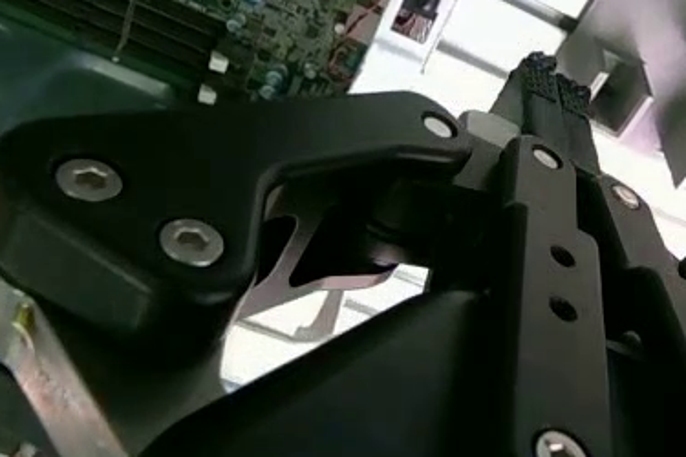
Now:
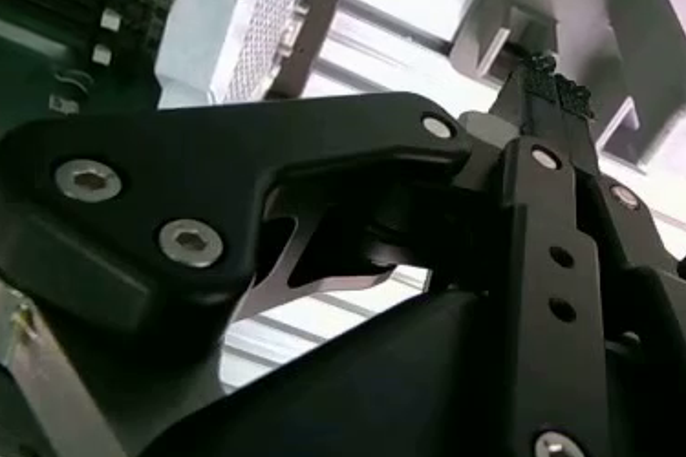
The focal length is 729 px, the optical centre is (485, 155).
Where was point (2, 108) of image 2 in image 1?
hidden
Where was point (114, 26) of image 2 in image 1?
[222, 68]
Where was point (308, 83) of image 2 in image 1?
hidden
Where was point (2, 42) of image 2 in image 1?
[111, 83]
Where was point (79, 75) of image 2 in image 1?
hidden
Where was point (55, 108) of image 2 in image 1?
hidden
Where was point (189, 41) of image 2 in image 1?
hidden
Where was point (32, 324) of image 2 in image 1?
on the gripper
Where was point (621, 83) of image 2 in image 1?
out of view
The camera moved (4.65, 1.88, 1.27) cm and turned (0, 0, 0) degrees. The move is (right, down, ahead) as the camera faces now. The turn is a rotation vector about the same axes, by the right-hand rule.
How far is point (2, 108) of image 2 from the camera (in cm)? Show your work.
In image 1: hidden, so can't triangulate
Depth by eye: about 31.1 cm
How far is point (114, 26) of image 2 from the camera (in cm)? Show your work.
In image 1: (222, 68)
Lens distortion: small
Without the rotation = (222, 68) rotated by (0, 0, 0) degrees = (222, 68)
Parallax in x = 222 - 114 = 108 px
Pixels from centre = 222 - 485 = -263 px
Depth = (focal length * move right - pixels from centre * move ahead) / parallax = (729 * 4.65 - (-263) * 1.27) / 108 = (3389.85 - (-334.01)) / 108 = 3723.86 / 108 = 34.5 cm
